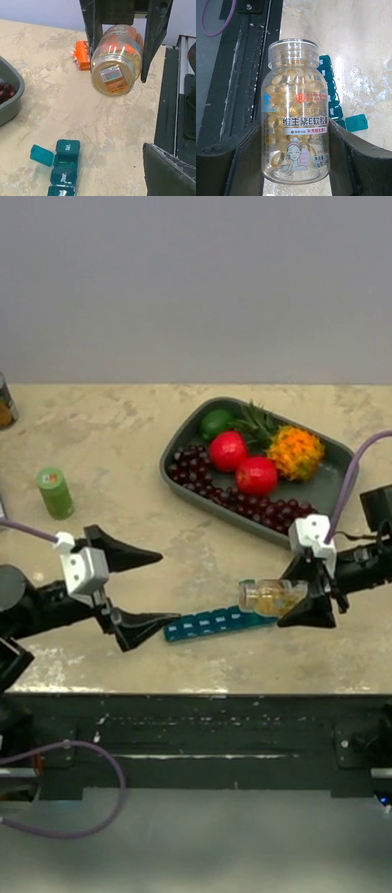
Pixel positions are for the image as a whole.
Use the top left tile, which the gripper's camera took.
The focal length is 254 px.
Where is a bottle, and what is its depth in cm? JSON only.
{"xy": [115, 61], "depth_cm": 22.1}
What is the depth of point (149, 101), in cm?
54.6
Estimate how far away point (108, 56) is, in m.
0.23
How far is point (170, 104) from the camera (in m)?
0.54
